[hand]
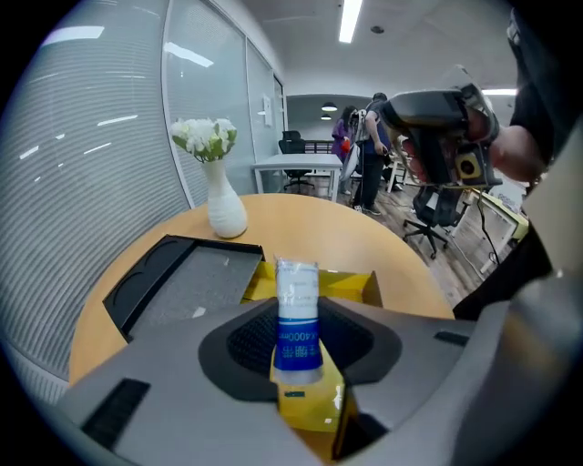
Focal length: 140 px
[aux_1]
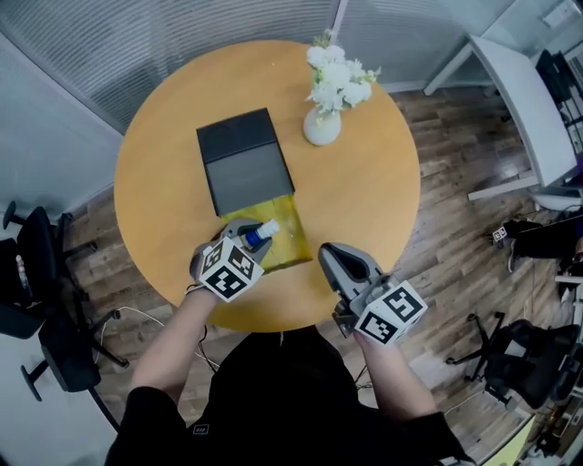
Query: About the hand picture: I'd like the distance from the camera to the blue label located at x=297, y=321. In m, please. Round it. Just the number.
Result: 0.09
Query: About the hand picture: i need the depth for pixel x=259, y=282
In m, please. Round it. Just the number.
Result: 0.24
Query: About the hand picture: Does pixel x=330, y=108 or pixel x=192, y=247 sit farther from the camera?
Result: pixel x=330, y=108
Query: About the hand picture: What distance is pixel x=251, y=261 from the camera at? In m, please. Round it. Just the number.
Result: 0.21
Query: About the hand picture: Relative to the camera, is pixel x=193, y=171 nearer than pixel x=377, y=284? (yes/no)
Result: no
